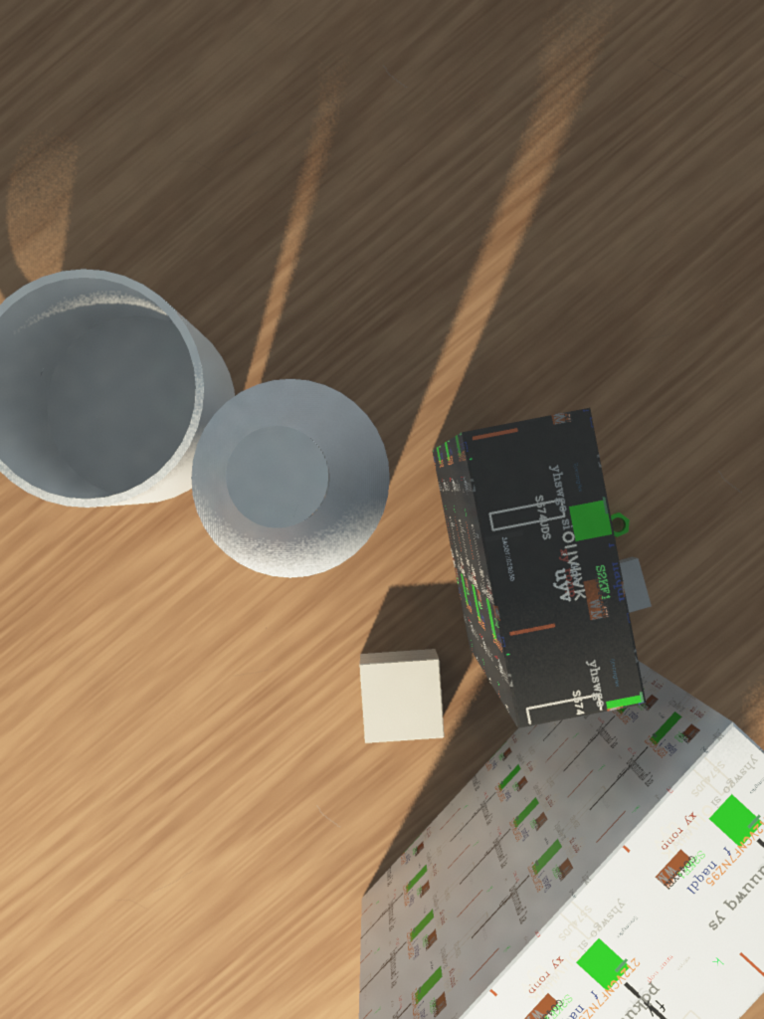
nearer item, the box at pixel (539,567) vs the cube at pixel (401,696)	The box.
nearer item, the surface at (378,936) vs the bottle at pixel (289,478)	The bottle at pixel (289,478).
nearer item, the surface at (148,784) vs the surface at (518,708)	The surface at (518,708).
nearer item, the surface at (447,935) vs the surface at (649,125)	The surface at (447,935).
the surface at (85,161) camera range	57.3cm.
the surface at (761,590) depth value	57.8cm.
